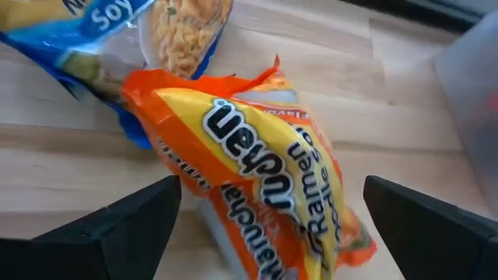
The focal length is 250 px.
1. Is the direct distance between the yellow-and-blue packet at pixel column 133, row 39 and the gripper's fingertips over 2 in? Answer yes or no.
yes
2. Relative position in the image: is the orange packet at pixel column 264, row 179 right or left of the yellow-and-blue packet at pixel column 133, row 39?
right
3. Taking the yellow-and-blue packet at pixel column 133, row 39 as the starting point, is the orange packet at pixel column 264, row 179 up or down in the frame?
down
